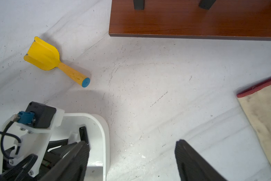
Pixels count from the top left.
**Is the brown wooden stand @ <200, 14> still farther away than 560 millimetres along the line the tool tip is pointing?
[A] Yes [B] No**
[B] No

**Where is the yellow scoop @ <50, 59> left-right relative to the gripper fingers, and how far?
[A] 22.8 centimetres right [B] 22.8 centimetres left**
[B] 22.8 centimetres left

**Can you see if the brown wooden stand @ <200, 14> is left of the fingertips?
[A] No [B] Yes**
[A] No

